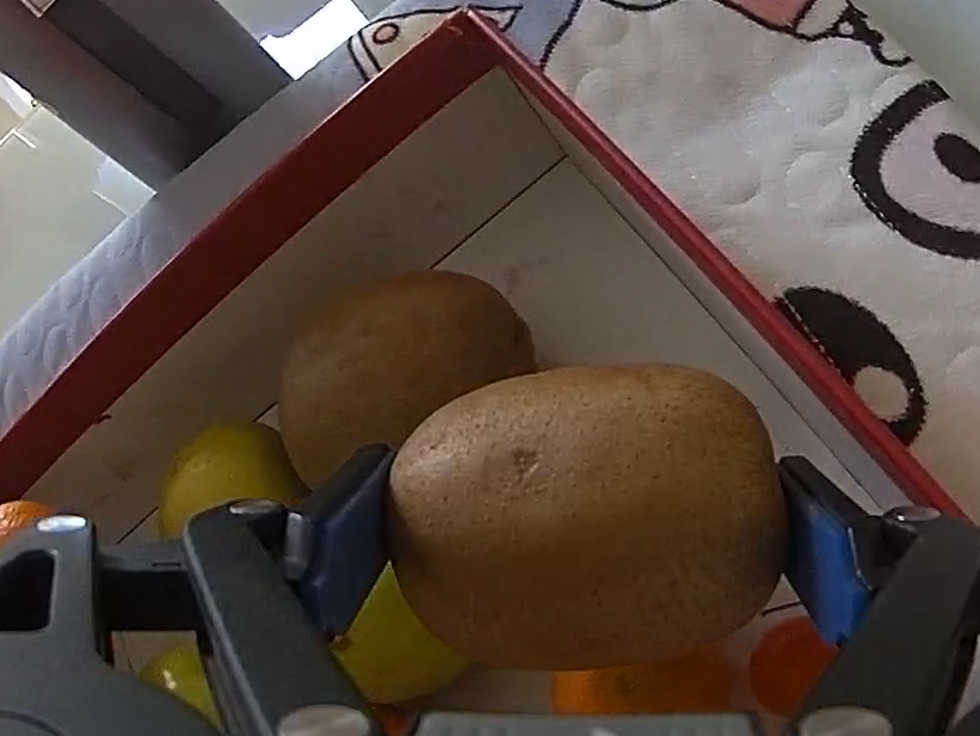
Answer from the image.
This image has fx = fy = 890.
1. Judging by the image, how wide do you think the kiwi located at x=569, y=515 is?
[A] 0.053 metres
[B] 0.022 metres
[C] 0.034 metres
[D] 0.083 metres
[A] 0.053 metres
